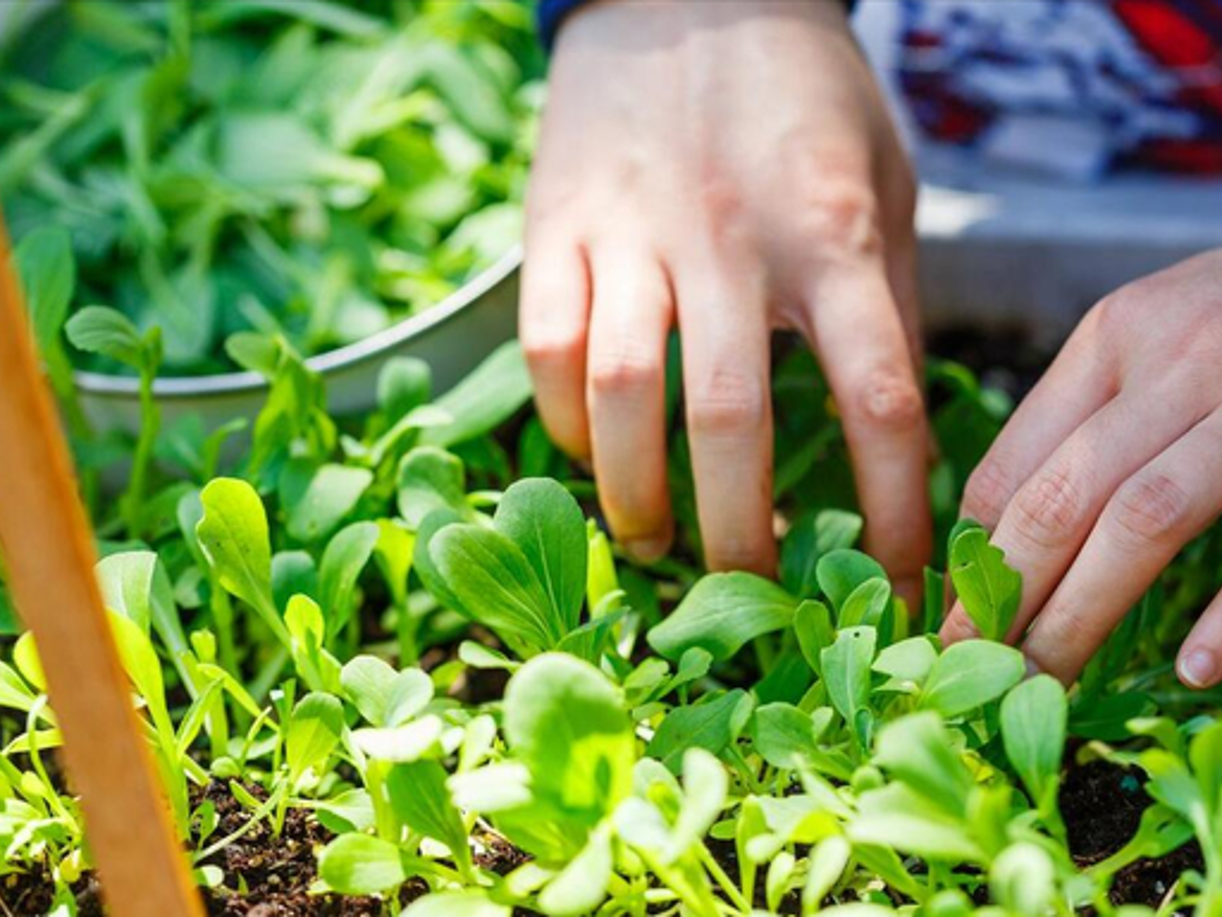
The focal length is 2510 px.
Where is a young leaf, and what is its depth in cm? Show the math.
Location: (571, 736)
Edges: (540, 655), (602, 817)
Apparent span = √((602 - 540)² + (817 - 655)²) = 173 px
Actual span ≈ 3.6 cm
Depth = focal length × actual span / apparent span = 2510 × 3.6 / 173 = 52.2 cm
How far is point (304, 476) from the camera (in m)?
0.67
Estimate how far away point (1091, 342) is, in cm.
63.5
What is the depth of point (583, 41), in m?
0.75
